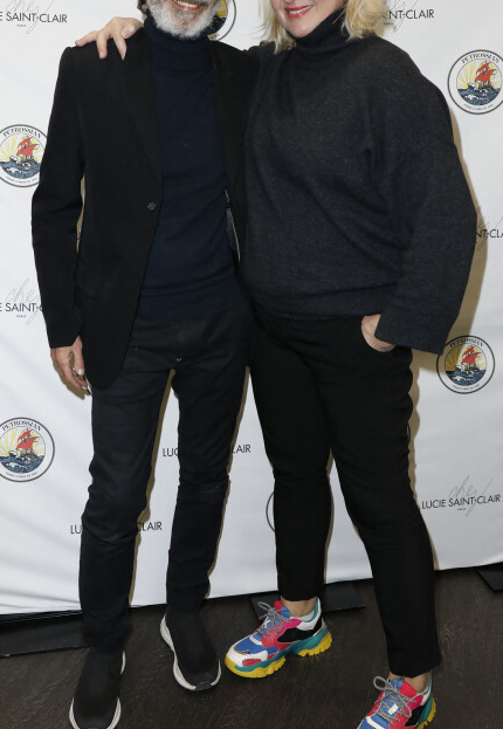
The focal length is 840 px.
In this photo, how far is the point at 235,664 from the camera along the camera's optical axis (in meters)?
2.10

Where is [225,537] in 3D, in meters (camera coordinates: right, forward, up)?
(-0.08, 2.50, -0.51)

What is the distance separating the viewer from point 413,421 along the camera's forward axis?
2.50 metres

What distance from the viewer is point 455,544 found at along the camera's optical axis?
8.53 ft

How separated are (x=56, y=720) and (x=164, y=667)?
0.30 metres

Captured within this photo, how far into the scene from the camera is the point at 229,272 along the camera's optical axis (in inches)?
73.7

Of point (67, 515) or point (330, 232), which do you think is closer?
point (330, 232)

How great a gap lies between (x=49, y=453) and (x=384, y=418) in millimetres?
1051

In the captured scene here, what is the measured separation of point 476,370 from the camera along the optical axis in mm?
2500

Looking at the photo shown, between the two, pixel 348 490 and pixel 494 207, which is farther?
pixel 494 207

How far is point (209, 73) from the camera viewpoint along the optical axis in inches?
71.4

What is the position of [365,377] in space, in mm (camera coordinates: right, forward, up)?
(234, 1726, -26)

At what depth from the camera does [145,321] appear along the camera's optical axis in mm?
1825

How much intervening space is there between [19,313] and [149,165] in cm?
73

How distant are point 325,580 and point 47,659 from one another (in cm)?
83

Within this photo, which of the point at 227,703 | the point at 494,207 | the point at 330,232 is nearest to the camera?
the point at 330,232

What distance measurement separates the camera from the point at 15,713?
200 cm

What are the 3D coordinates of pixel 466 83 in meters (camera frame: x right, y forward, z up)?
(0.59, 2.27, 0.77)

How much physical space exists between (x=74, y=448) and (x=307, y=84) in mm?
1208

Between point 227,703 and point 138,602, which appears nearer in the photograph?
point 227,703

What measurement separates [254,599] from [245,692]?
45 centimetres

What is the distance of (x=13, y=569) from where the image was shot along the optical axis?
2429 millimetres

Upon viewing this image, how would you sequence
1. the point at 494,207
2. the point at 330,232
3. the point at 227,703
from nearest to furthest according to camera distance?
the point at 330,232 < the point at 227,703 < the point at 494,207
